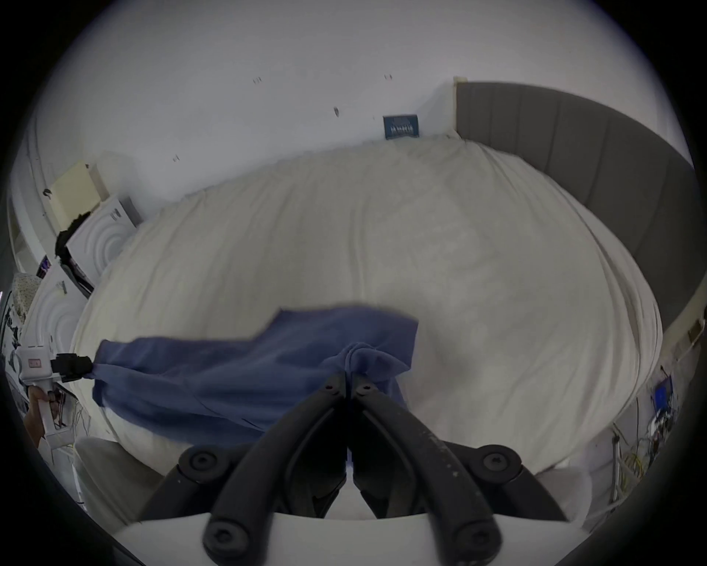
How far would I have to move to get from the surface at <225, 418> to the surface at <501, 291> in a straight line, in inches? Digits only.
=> 13.9
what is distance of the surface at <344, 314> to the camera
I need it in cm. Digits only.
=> 23.4
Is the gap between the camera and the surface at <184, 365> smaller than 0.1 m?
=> no
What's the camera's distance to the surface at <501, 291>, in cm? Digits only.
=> 22.4
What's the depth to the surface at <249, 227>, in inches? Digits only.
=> 16.5
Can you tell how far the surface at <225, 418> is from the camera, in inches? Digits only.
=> 6.3
